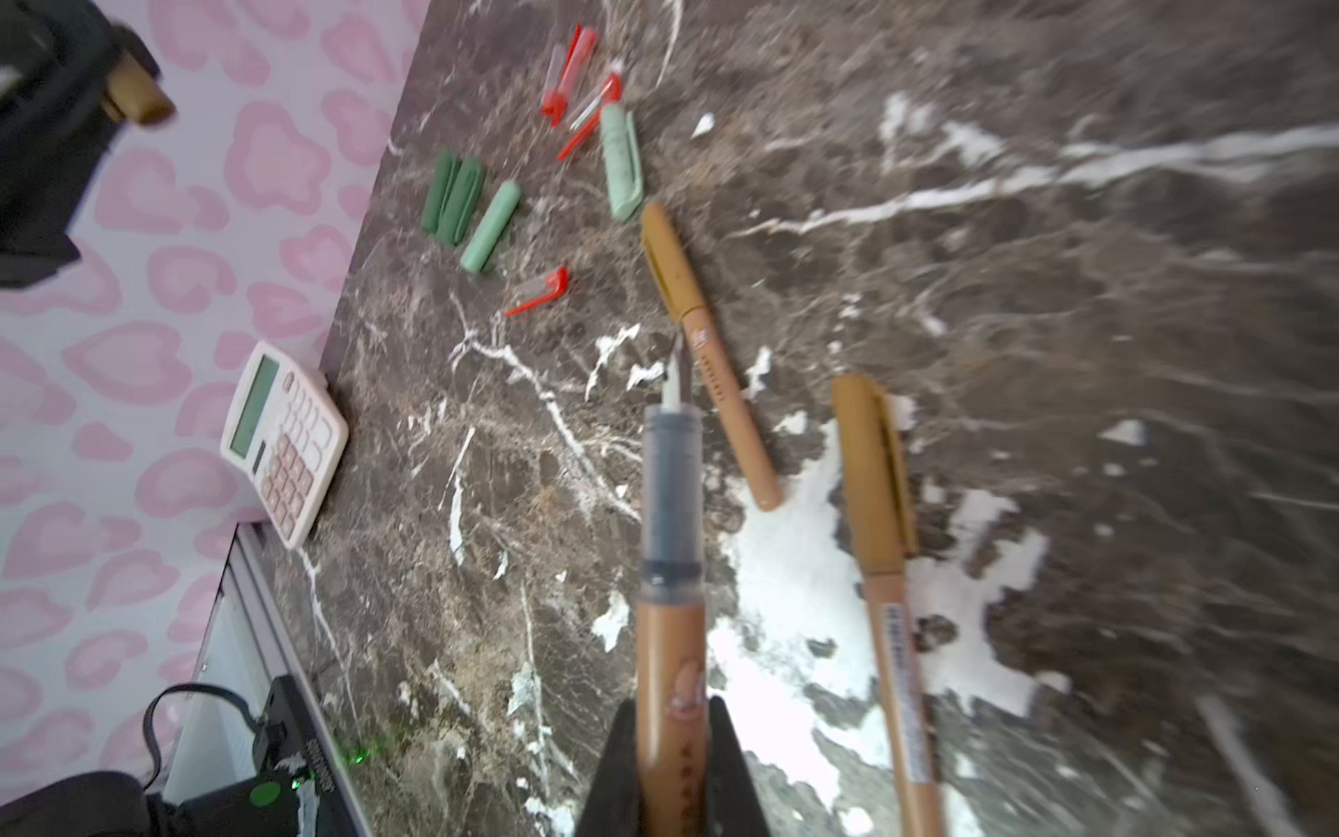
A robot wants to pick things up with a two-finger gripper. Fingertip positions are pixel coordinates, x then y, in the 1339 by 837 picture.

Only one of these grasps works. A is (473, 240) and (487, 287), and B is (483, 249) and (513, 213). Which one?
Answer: A

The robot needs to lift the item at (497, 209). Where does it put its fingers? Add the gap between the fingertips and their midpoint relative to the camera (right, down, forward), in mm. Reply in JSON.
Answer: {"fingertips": [[486, 202], [536, 217]], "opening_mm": 59, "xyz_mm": [-96, -124, 295]}

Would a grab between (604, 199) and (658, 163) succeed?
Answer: Yes

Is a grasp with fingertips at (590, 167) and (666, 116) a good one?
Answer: Yes

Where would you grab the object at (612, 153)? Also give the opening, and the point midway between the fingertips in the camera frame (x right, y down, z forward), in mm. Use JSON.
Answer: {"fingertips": [[598, 169], [654, 123]], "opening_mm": 38, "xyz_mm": [-19, -131, 241]}

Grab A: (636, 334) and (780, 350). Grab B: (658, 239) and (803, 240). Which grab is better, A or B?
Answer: A

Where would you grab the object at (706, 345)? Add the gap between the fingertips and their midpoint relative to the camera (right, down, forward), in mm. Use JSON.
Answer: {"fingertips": [[677, 365], [744, 316]], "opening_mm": 35, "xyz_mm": [19, -30, 194]}

